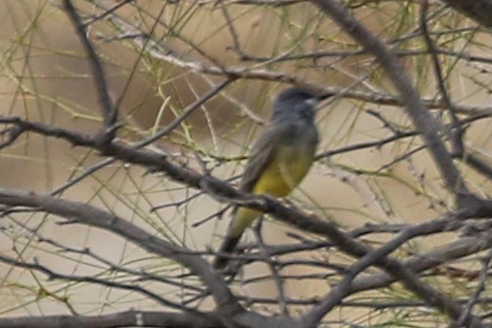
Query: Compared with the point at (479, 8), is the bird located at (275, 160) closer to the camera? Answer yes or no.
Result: no
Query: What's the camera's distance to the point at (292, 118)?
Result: 1.99 m
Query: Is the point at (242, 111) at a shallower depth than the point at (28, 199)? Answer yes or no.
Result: no
